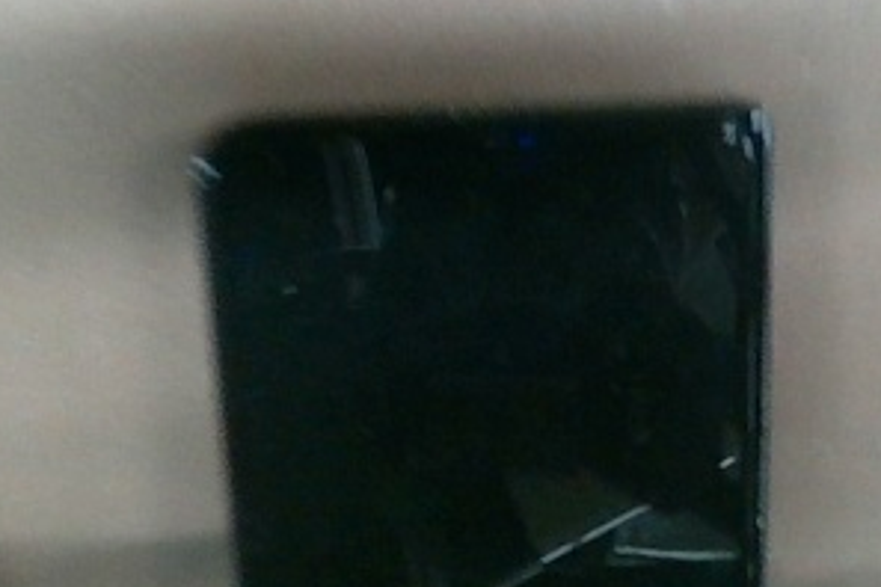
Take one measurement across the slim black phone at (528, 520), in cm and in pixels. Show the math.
True size ~ 6.9 cm
Edges: (235, 520), (760, 520)
Size in the image = 760 - 235 = 525 px
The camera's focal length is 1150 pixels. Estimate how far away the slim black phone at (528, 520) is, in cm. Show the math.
Depth = focal length * true size / size in the image = 1150 * 6.9 / 525 = 15.1 cm
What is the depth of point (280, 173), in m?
0.139
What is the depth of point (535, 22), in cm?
14.8
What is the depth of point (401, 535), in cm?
15.0
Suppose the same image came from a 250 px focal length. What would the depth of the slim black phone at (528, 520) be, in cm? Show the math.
Depth = focal length * true size / size in the image = 250 * 6.9 / 525 = 3.3 cm
